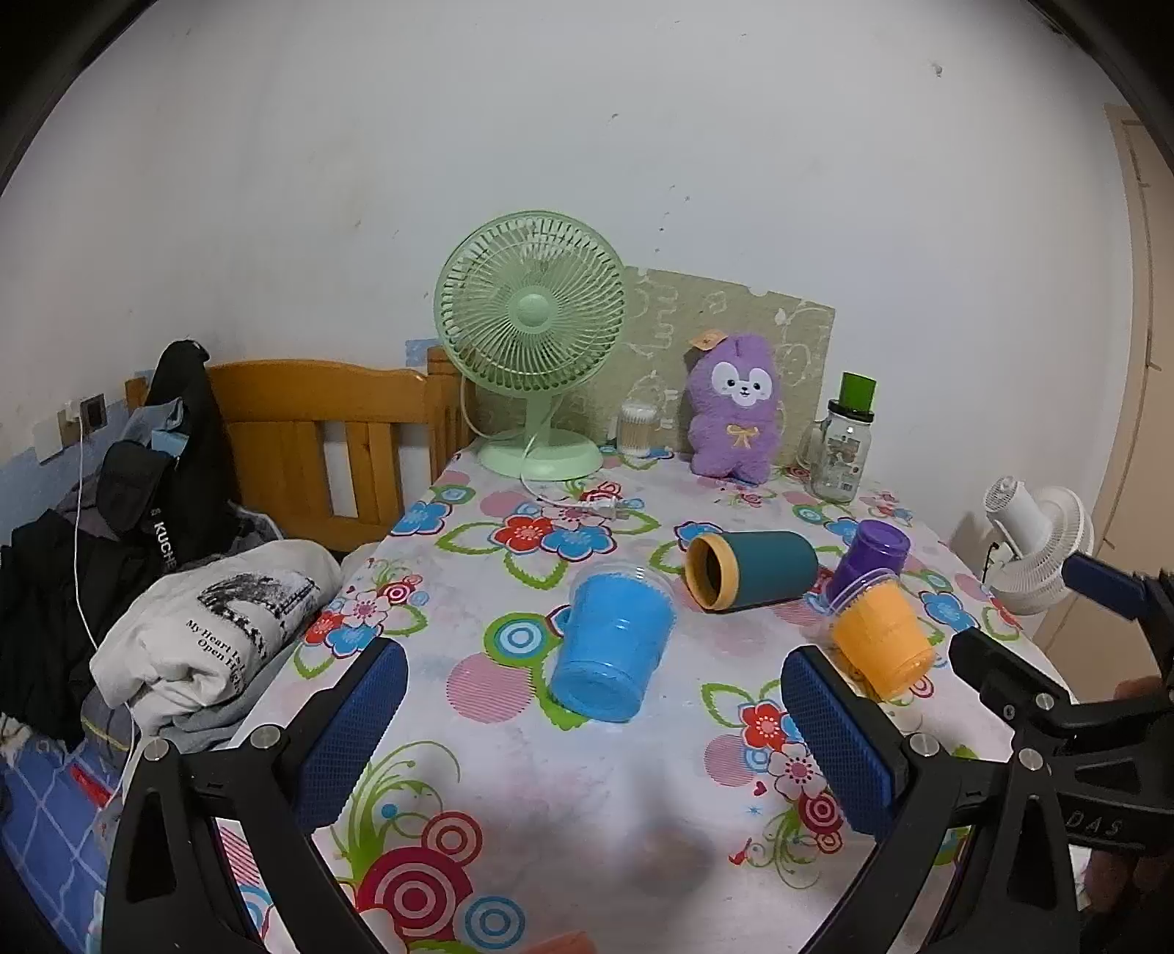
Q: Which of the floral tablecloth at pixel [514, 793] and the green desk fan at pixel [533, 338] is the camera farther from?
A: The green desk fan is further away.
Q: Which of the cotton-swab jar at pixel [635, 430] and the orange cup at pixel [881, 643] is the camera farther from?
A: The cotton-swab jar is further away.
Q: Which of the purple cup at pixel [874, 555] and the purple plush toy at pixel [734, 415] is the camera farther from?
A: The purple plush toy is further away.
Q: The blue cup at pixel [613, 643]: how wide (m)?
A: I'd estimate 0.06 metres.
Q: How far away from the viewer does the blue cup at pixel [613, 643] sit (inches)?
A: I'd estimate 9 inches.
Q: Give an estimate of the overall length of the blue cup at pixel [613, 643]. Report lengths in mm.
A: Somewhere around 96 millimetres.
